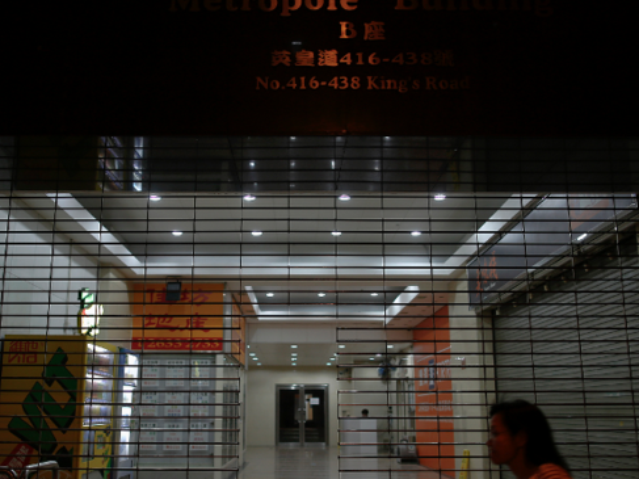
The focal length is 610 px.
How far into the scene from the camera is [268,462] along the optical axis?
14.1 m

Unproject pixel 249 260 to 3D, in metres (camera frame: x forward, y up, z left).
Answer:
(9.82, -0.34, 1.13)

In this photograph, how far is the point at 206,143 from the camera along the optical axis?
3.51 m

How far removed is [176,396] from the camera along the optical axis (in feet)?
32.8

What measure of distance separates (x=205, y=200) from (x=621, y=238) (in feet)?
12.1

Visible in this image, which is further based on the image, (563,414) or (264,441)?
(264,441)

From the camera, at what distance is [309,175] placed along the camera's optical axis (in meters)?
3.87

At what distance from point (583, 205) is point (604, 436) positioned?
2.20 metres

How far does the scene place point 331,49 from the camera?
3.51m

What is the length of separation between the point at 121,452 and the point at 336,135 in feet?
19.6

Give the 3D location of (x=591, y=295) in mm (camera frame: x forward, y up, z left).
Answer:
(5960, -542, -2569)

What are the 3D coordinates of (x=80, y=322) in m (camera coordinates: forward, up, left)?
(6.74, -0.94, 2.72)

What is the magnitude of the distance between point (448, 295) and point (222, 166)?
671 centimetres

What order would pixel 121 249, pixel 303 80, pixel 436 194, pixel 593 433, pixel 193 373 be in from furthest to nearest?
pixel 193 373
pixel 121 249
pixel 593 433
pixel 436 194
pixel 303 80

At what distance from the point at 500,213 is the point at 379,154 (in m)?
3.16

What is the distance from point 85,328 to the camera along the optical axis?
6408 millimetres

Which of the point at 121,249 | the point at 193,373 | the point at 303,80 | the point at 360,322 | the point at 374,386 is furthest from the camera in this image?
the point at 374,386

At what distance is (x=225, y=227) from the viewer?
25.5 ft

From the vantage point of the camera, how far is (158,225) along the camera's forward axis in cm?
714

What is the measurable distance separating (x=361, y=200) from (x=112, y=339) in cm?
482

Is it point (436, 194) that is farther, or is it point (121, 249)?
point (121, 249)

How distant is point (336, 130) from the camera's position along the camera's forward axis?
341 centimetres
